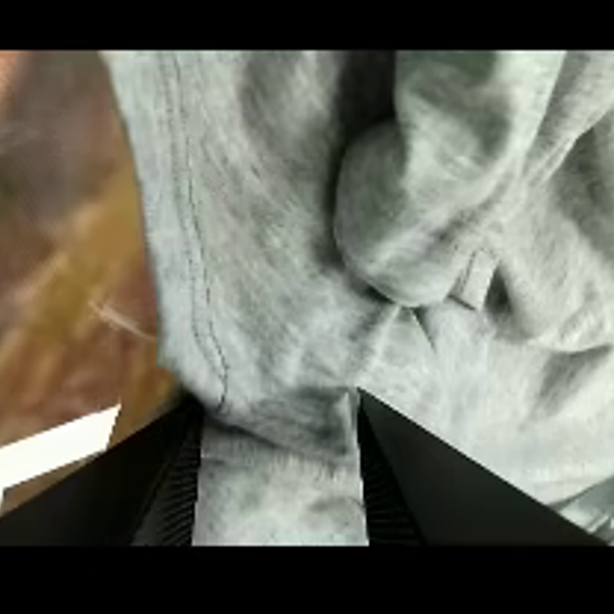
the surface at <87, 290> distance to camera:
6in
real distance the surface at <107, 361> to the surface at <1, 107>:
2in
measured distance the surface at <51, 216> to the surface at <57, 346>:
1in
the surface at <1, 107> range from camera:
5in
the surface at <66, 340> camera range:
6in
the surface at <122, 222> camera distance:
6in
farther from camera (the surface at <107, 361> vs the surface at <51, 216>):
the surface at <107, 361>
